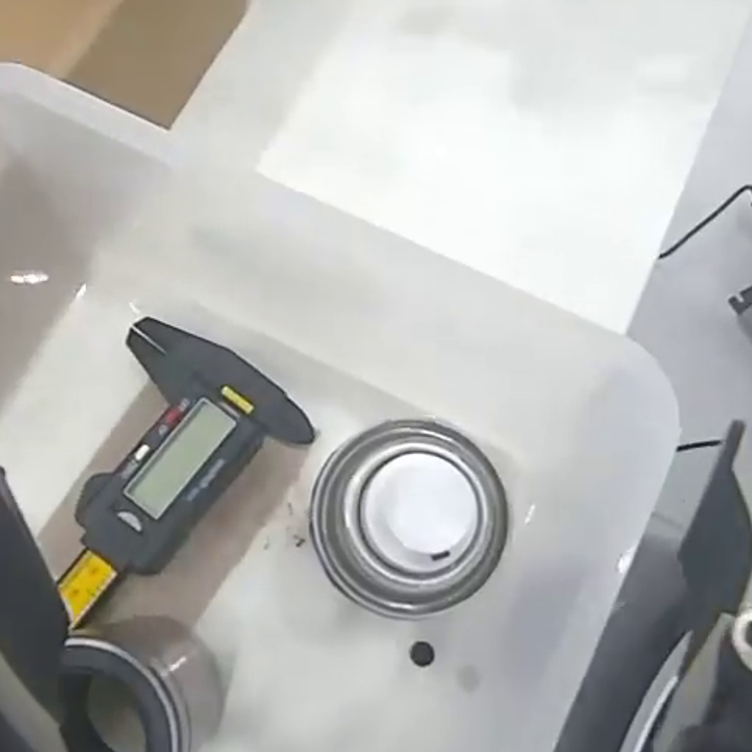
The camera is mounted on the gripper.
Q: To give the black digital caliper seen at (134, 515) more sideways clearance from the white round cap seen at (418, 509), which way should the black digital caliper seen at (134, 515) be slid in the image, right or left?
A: left
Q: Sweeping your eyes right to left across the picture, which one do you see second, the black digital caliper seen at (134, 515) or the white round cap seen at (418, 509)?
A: the black digital caliper
